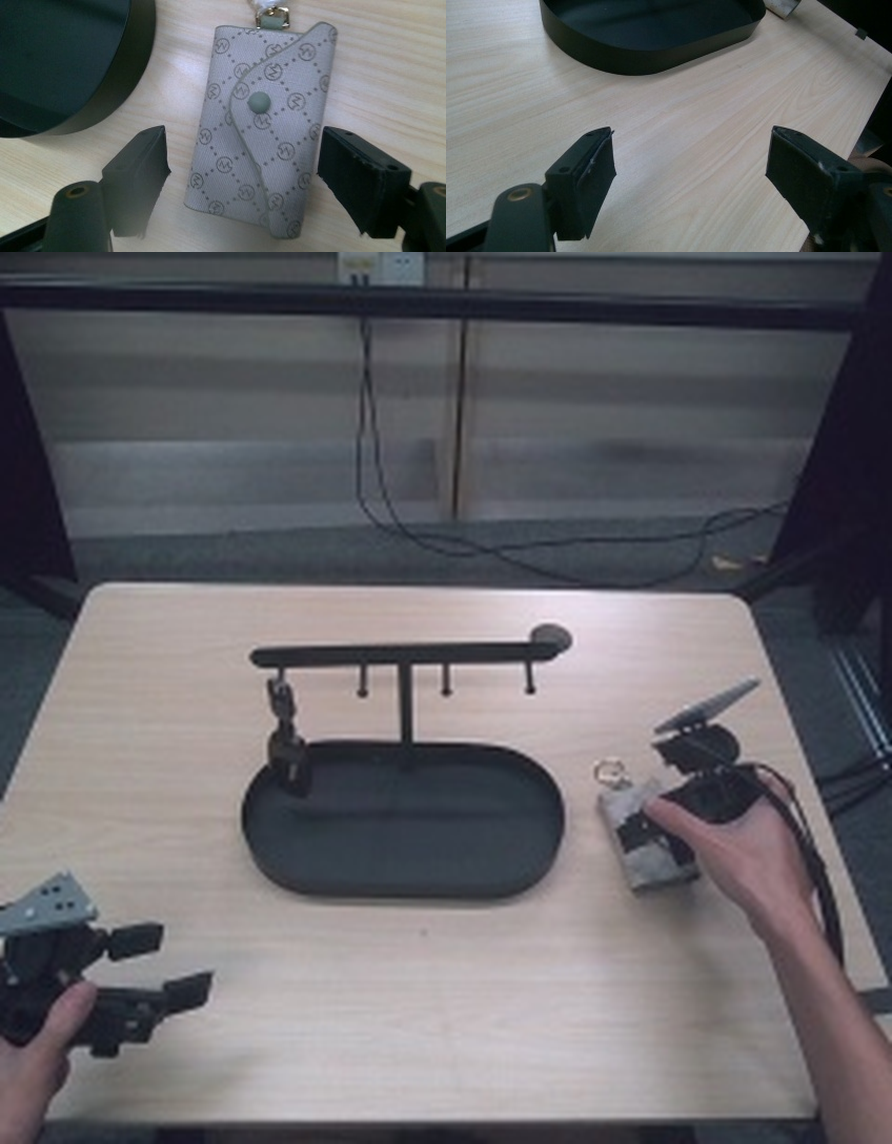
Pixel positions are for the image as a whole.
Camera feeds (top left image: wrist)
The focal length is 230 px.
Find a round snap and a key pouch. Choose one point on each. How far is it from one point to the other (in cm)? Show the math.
Round snap: pixel (259, 103), depth: about 10.7 cm
Key pouch: pixel (263, 130), depth: about 10.9 cm
Gap in the image plane: about 1.3 cm
Depth gap = 10.9 - 10.7 = 0.2 cm
Straight-line distance = sqrt(gap in the image plane^2 + depth gap^2) = sqrt(1.3^2 + 0.2^2) = 1.3 cm
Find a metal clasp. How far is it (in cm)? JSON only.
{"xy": [272, 16], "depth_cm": 12.7}
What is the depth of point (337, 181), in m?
0.087
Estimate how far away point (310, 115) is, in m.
0.109
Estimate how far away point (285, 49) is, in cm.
10.7
